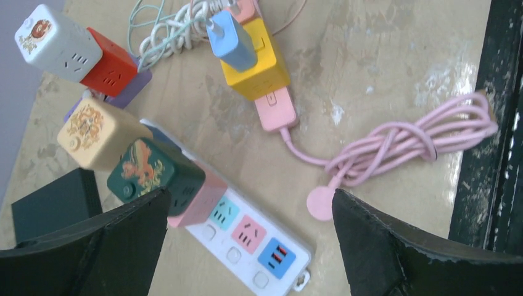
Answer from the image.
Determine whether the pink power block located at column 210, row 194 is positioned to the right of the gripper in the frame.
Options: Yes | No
No
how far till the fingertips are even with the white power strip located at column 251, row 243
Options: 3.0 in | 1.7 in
1.7 in
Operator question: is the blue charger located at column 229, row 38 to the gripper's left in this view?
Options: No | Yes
Yes
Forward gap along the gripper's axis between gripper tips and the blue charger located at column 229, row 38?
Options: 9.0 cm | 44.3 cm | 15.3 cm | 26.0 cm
15.3 cm
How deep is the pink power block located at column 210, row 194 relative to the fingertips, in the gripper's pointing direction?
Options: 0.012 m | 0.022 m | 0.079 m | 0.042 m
0.079 m
